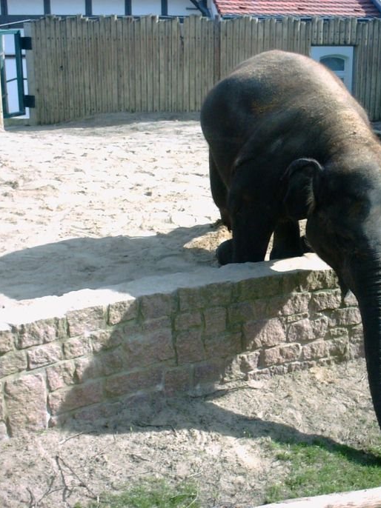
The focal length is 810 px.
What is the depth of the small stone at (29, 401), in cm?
460.2
